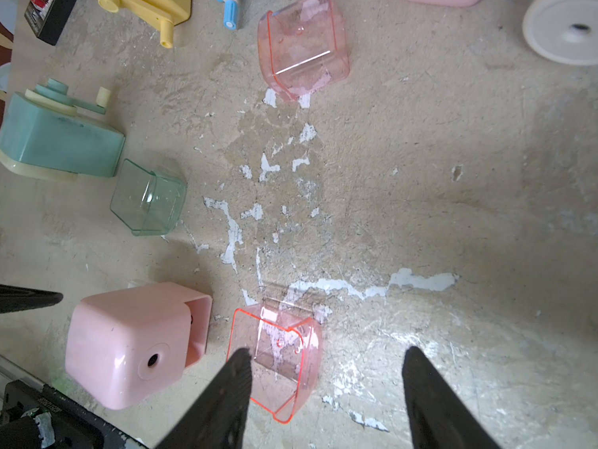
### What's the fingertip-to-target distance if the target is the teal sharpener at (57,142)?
31.8 centimeters, roughly.

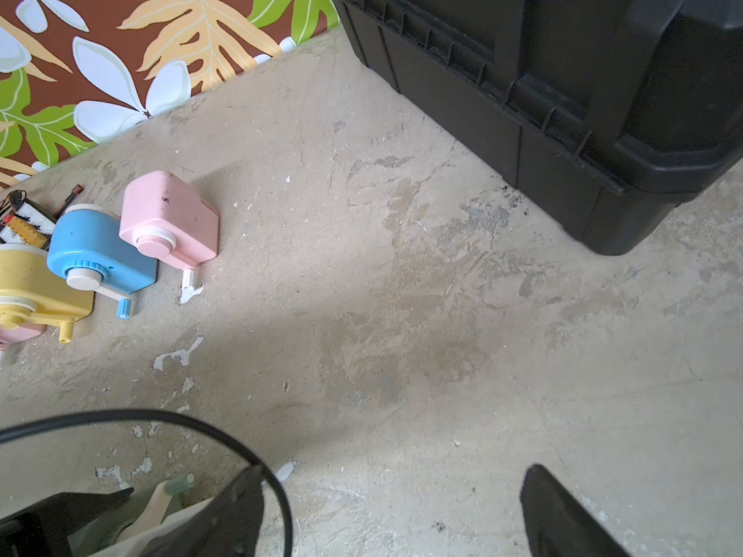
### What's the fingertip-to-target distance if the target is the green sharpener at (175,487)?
27.7 centimeters, roughly.

